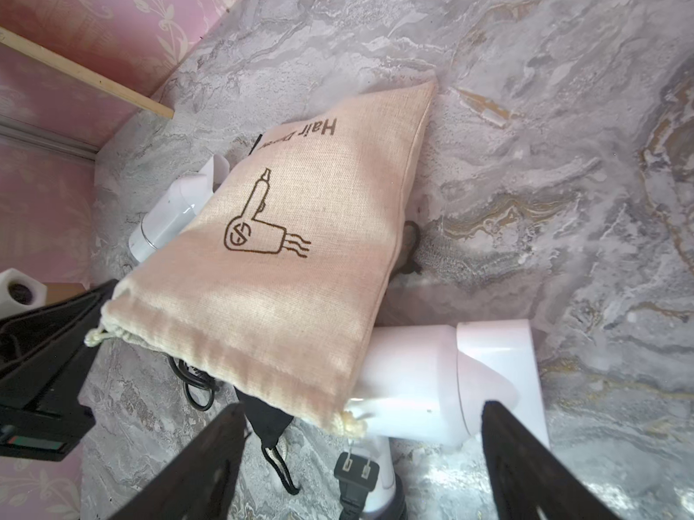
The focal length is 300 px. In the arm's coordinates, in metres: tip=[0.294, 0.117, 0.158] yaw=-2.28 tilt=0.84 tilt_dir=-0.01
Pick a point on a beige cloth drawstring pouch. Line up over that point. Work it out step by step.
Beige cloth drawstring pouch: at (264, 275)
Where the gripper would land: (451, 370)
Offset right in the picture ~ -0.119 m
Offset up in the picture ~ 0.051 m
Picture right, in the arm's axes = (cos(yaw), sin(yaw)) = (cos(-2.28), sin(-2.28)) = (-0.651, -0.759)
Picture up, in the arm's axes = (-sin(yaw), cos(yaw)) = (0.759, -0.651)
Move = offset right * picture right + offset up * picture up = -0.119 * (-0.651, -0.759) + 0.051 * (0.759, -0.651) = (0.116, 0.057) m
Goal = tip + move = (0.294, 0.117) + (0.116, 0.057) = (0.410, 0.174) m
Distance to move = sqrt(0.116**2 + 0.057**2) = 0.129 m
Lined up before the move (within 0.02 m)? 0.129 >= 0.02, so no
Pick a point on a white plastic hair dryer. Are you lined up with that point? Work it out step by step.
White plastic hair dryer: at (178, 207)
Where the gripper would land: (451, 370)
Offset right in the picture ~ -0.310 m
Offset up in the picture ~ 0.132 m
Picture right, in the arm's axes = (cos(yaw), sin(yaw)) = (cos(-2.28), sin(-2.28)) = (-0.651, -0.759)
Picture up, in the arm's axes = (-sin(yaw), cos(yaw)) = (0.759, -0.651)
Move = offset right * picture right + offset up * picture up = -0.310 * (-0.651, -0.759) + 0.132 * (0.759, -0.651) = (0.302, 0.149) m
Goal = tip + move = (0.294, 0.117) + (0.302, 0.149) = (0.596, 0.266) m
Distance to move = sqrt(0.302**2 + 0.149**2) = 0.337 m
Lined up (within 0.02 m)? 0.337 >= 0.02, so no
